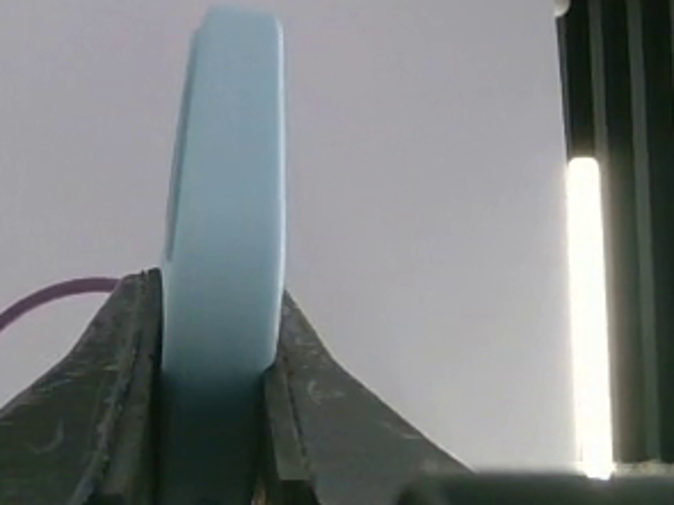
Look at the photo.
For the spot at pixel [87, 364] versus the spot at pixel [640, 220], closer to the camera is the spot at pixel [87, 364].
For the spot at pixel [35, 492] versus the spot at pixel [650, 350], closer to the camera is the spot at pixel [35, 492].
For the spot at pixel [332, 266] versus the spot at pixel [209, 366], closer to the camera is the spot at pixel [209, 366].
The camera depth at the spot at pixel [263, 282] is 4.4 inches.
A straight line from the spot at pixel [35, 492] to the spot at pixel [650, 350] would be 108.8 inches long.
A string stretched from the spot at pixel [640, 220] to the spot at pixel [87, 364] would measure 106.0 inches.
The spot at pixel [263, 282] and the spot at pixel [332, 266] are 32.8 inches apart.
